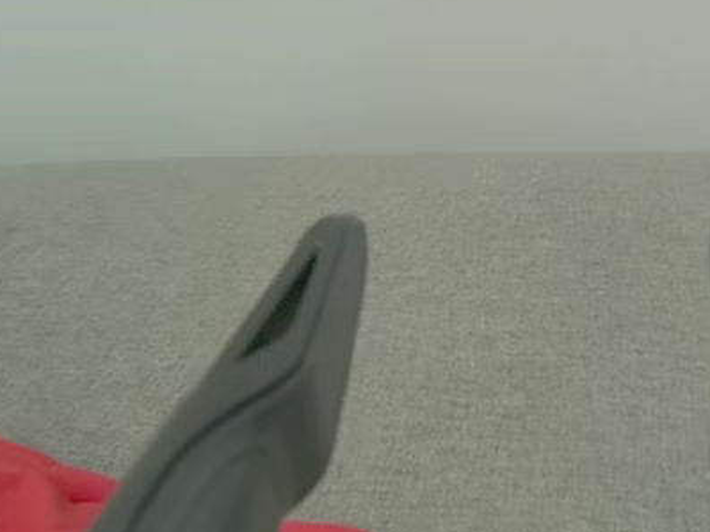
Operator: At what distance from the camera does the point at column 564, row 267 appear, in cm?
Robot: 39.2 cm.
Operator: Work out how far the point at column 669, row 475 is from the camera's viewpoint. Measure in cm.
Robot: 28.4 cm.
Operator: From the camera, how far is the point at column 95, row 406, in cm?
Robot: 38.0 cm.
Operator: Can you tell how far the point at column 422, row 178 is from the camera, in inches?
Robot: 19.7 in.
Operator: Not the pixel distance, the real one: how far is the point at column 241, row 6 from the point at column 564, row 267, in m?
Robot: 0.404 m.
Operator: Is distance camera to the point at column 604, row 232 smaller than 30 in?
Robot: Yes.
